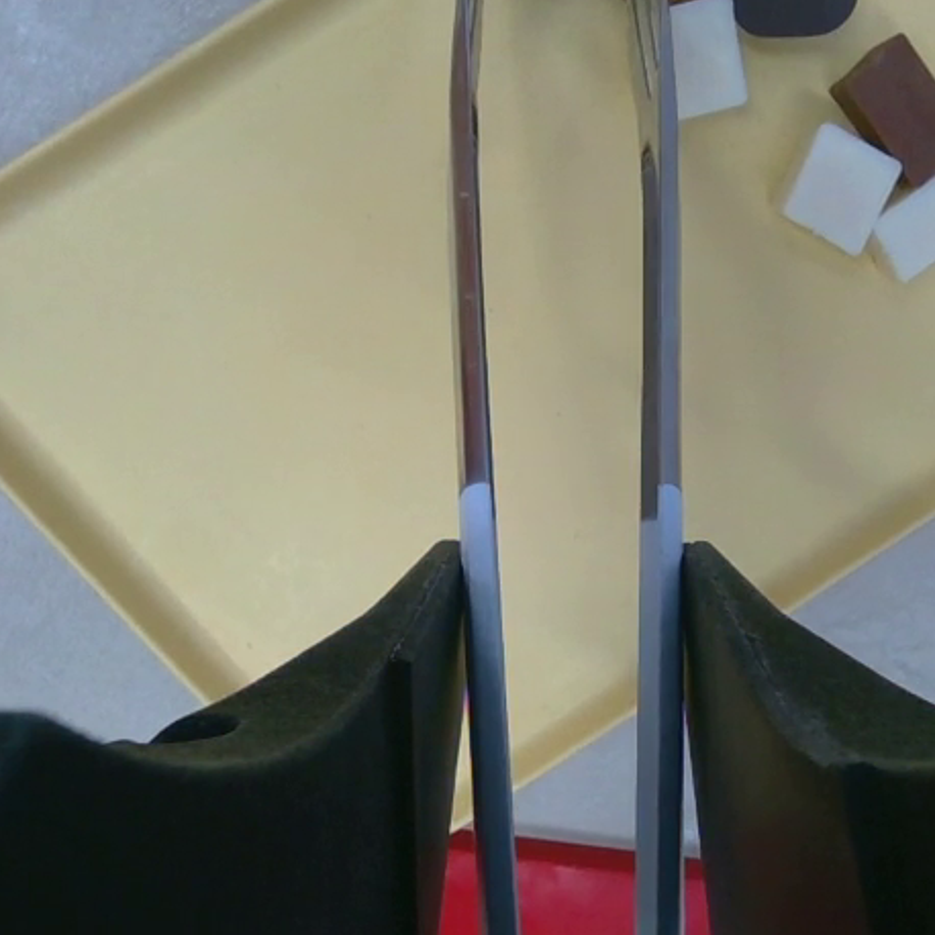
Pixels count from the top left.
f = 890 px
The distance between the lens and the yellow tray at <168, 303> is 229 mm.
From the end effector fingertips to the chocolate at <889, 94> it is 165 mm.
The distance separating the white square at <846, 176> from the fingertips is 148 mm.
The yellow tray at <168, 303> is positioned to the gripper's left.
